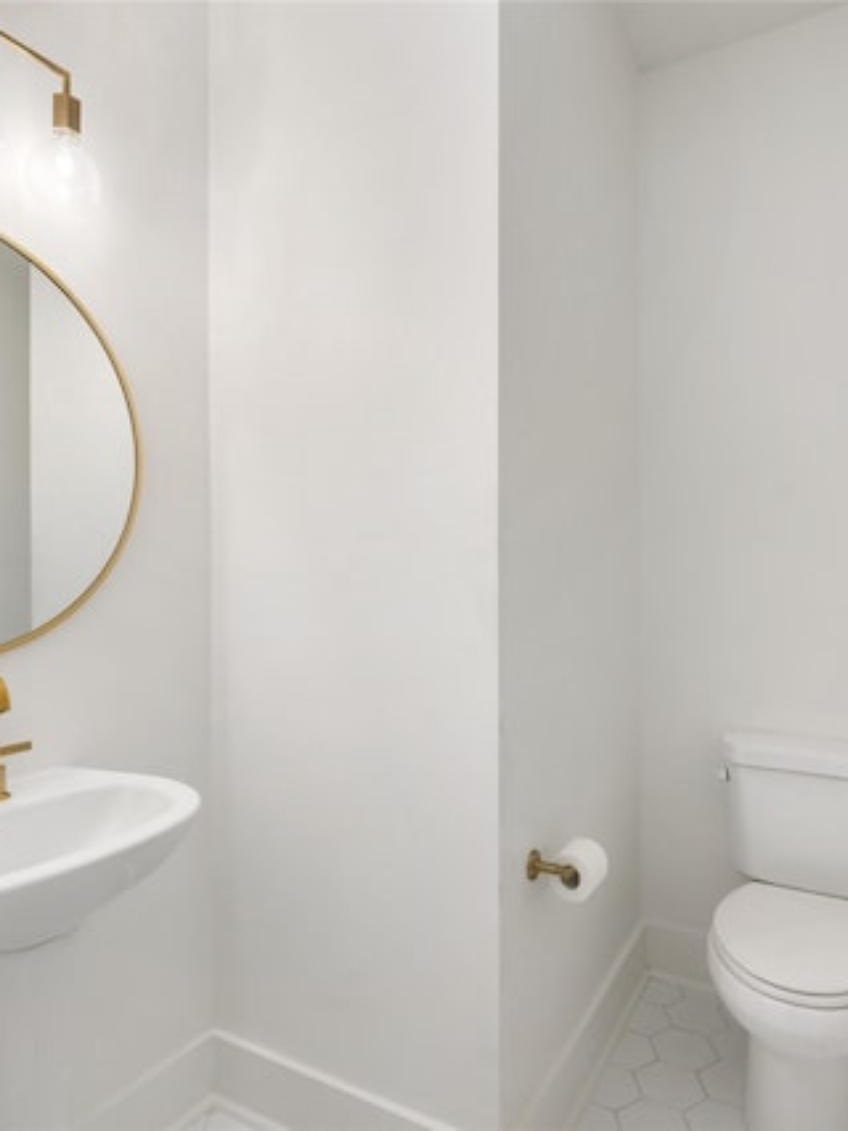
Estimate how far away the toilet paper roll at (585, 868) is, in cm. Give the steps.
Edges: (581, 836), (581, 902)
Physical size ~ 12.2 cm
Size in the image = 902 - 836 = 66 px
Focal length ~ 750 px
Depth = focal length * physical size / size in the image = 750 * 12.2 / 66 = 138.6 cm
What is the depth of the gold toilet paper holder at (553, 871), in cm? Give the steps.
Edges: (525, 864), (581, 875)
Physical size ~ 10.4 cm
Size in the image = sqrt((581 - 525)**2 + (875 - 864)**2) = 57 px
Depth = focal length * physical size / size in the image = 750 * 10.4 / 57 = 136.8 cm
